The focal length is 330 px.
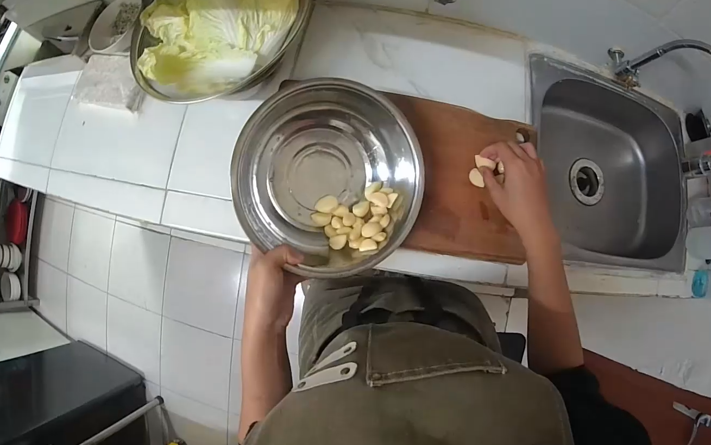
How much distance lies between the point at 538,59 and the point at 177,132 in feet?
2.222

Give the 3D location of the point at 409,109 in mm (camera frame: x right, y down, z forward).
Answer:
(83, -175, 490)

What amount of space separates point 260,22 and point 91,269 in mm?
1733

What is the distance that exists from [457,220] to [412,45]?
0.308m

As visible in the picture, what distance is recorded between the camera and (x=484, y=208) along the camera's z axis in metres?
0.460

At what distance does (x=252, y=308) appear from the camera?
32.5 cm

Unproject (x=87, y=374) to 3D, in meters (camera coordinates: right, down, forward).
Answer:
(-1.422, 0.811, 1.188)

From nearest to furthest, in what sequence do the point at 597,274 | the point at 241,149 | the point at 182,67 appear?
the point at 241,149 < the point at 182,67 < the point at 597,274

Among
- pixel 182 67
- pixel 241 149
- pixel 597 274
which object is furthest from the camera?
pixel 597 274

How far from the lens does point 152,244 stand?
1.371 meters

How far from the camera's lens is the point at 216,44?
0.373 meters

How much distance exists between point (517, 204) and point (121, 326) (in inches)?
72.53

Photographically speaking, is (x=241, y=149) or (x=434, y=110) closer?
(x=241, y=149)

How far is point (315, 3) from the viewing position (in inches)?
20.39

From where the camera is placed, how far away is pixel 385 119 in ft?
1.261

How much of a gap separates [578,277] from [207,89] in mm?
650

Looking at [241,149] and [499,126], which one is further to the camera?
[499,126]

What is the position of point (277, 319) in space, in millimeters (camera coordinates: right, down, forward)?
(-83, 103, 337)

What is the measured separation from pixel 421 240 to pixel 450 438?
1.004 ft

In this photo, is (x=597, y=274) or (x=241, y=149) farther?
(x=597, y=274)

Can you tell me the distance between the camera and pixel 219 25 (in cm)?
36.0

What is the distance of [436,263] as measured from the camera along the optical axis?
1.543ft

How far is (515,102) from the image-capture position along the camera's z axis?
1.634ft
